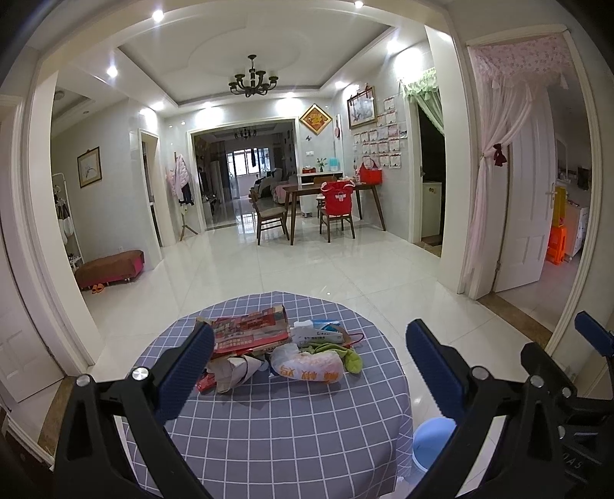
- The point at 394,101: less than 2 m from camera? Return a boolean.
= false
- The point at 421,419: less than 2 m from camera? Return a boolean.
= true
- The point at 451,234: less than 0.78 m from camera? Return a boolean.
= false
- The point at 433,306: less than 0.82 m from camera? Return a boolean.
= false
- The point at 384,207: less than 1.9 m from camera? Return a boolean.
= false
